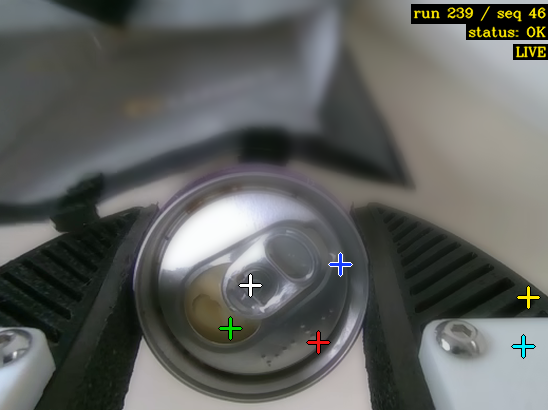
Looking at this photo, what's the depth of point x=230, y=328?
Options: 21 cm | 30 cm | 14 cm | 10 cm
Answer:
10 cm
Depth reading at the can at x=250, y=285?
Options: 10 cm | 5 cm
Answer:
10 cm
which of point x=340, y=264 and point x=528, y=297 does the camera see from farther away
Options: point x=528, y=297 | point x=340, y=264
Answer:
point x=340, y=264
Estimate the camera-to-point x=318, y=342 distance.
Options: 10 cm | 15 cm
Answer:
10 cm
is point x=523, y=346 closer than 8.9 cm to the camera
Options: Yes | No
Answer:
Yes
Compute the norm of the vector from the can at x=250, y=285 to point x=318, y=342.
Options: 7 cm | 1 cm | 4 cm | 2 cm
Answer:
2 cm
